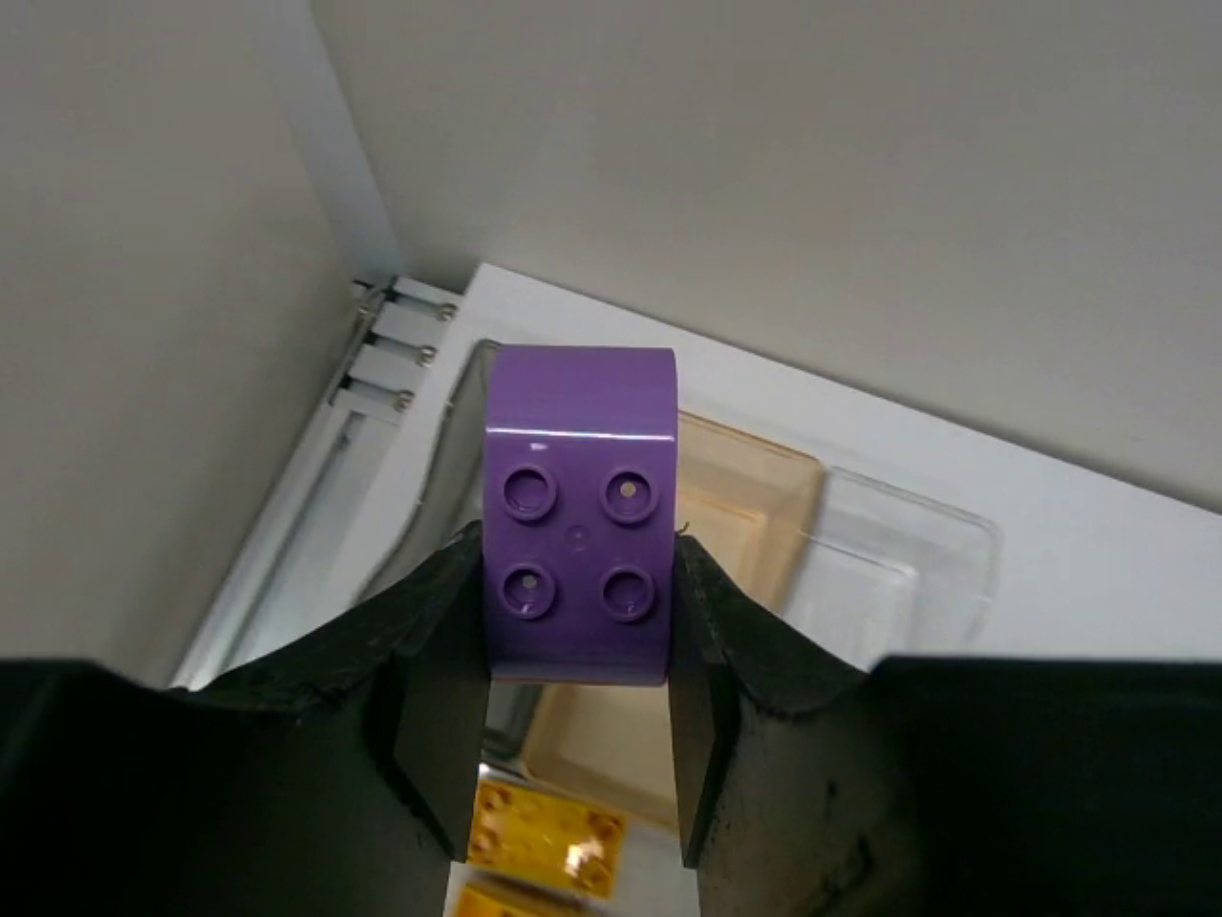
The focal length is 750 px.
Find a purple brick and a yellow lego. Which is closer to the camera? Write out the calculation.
Purple brick: at (583, 419), depth ≈ 12.4 cm
Yellow lego: at (541, 839), depth ≈ 29.5 cm
Depths: 12.4 < 29.5
Answer: purple brick
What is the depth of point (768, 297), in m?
0.371
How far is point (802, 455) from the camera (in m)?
0.321
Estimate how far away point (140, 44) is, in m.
0.229
